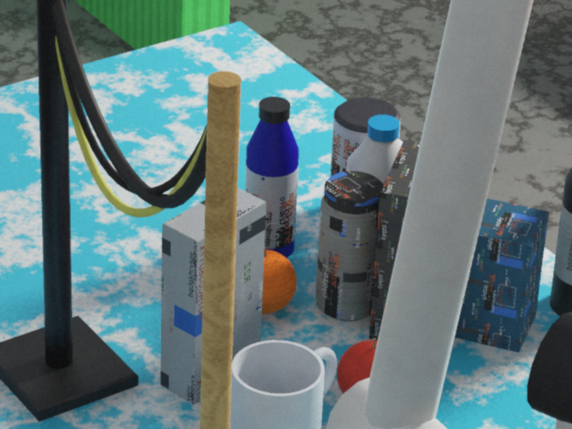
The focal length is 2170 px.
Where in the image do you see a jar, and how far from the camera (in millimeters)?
(348,245), 1997 millimeters

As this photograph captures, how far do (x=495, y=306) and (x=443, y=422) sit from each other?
0.443 feet

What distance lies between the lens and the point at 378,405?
1.683 meters

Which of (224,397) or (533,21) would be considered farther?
(533,21)

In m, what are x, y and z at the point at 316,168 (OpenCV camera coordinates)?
(0.032, -0.048, 2.281)

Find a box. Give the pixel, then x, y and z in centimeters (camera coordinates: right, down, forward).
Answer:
[504, 276], at (19.9, 5.7, 198.0)

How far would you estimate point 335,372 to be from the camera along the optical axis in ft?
6.293

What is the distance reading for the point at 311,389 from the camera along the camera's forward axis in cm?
183.1

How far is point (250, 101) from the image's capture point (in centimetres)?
239.4

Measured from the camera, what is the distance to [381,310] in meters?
2.006

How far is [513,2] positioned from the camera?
151.8cm

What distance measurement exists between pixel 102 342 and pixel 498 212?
1.255 ft

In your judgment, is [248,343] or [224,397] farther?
[248,343]

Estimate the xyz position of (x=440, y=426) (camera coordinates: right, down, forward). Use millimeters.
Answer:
(120, 165, 1688)

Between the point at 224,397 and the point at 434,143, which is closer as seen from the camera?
the point at 434,143

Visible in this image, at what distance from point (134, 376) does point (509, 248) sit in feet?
1.172

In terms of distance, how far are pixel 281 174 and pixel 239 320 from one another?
0.650 ft

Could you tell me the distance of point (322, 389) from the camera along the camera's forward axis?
1.852 metres

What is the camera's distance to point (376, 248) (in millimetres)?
1971
